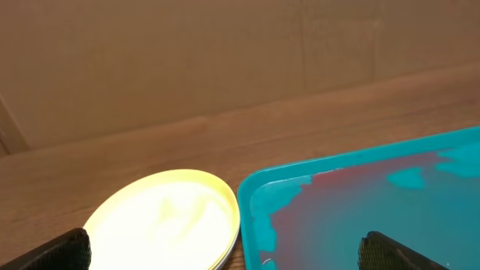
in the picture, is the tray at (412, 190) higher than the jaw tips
Yes.
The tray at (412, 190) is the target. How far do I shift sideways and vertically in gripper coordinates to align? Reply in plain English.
Aligning the claw with the tray at (412, 190) in the tool frame takes 0.21 m to the right and 0.11 m down.
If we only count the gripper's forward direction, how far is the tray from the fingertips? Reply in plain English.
Counting only the direction the gripper points, the tray is ahead of the jaw tips by 0.18 m.
